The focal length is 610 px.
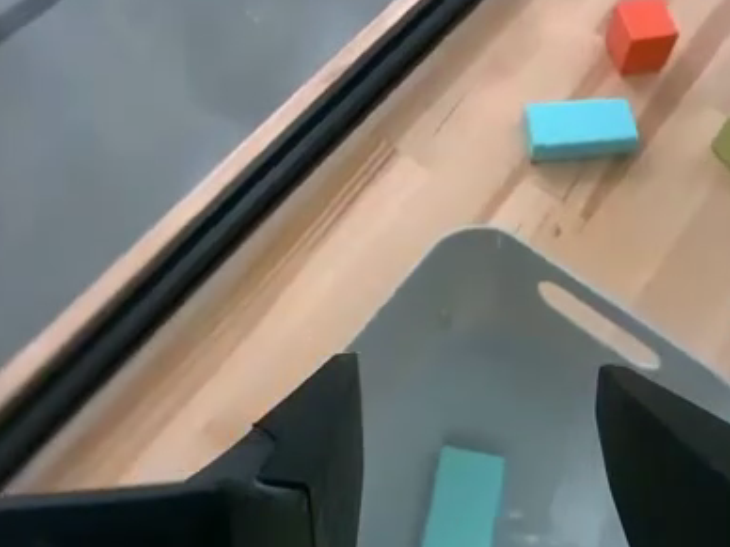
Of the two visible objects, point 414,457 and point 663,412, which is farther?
point 414,457

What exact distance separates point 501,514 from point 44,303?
4.142 ft

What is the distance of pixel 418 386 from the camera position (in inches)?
11.57

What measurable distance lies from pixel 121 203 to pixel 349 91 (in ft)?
3.781

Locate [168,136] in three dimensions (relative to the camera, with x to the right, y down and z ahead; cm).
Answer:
(-43.1, -30.7, 145.3)

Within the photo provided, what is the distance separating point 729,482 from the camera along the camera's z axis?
0.189 ft

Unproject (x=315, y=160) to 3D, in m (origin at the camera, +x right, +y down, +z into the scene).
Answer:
(-0.026, -0.063, 0.352)

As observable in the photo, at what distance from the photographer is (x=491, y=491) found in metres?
0.259

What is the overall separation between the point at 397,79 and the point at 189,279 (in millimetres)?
166

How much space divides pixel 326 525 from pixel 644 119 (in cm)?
34.6

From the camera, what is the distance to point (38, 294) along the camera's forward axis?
1331mm

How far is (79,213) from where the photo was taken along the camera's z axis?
1399 millimetres

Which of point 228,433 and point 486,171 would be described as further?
point 486,171

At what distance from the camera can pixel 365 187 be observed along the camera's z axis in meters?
0.344

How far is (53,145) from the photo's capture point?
1.479 m

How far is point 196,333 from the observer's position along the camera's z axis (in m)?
0.320

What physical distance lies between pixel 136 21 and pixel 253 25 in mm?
288

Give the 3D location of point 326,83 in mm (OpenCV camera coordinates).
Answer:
(-21, -110, 364)

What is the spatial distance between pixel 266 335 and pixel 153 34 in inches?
58.21

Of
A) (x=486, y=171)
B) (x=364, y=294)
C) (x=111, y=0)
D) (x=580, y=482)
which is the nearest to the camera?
(x=580, y=482)

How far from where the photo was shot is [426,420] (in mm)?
288

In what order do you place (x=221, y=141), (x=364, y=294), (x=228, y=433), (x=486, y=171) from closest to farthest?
(x=228, y=433)
(x=364, y=294)
(x=486, y=171)
(x=221, y=141)

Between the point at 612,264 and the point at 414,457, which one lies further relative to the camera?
the point at 612,264
